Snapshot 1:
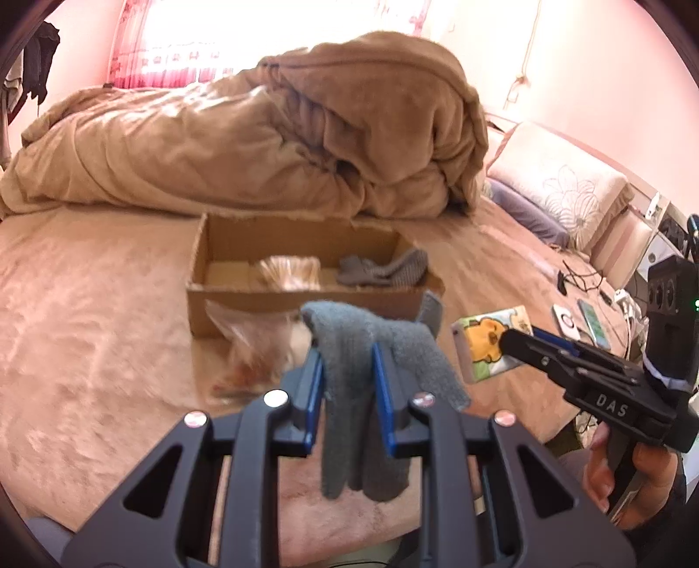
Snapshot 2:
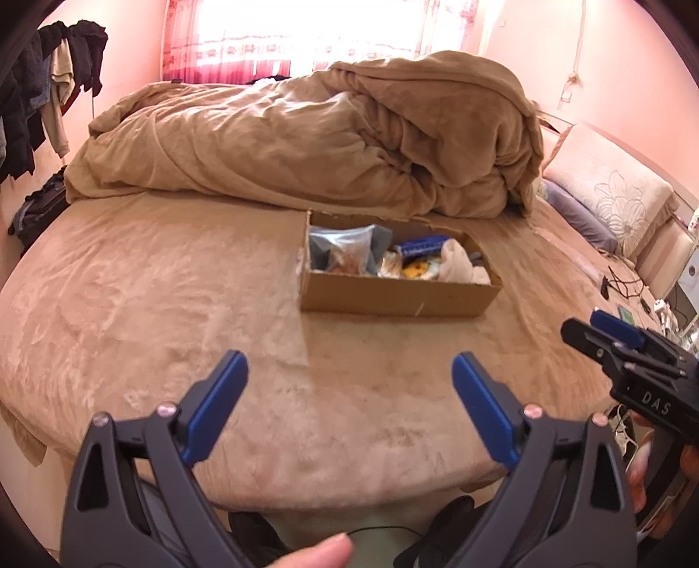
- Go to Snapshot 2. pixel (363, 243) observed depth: 298 mm
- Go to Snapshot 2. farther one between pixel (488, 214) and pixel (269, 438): Pixel (488, 214)
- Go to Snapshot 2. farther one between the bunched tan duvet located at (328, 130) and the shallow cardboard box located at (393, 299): The bunched tan duvet
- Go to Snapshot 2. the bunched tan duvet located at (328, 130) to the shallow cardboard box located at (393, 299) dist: 310 mm
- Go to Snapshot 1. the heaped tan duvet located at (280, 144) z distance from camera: 387 mm
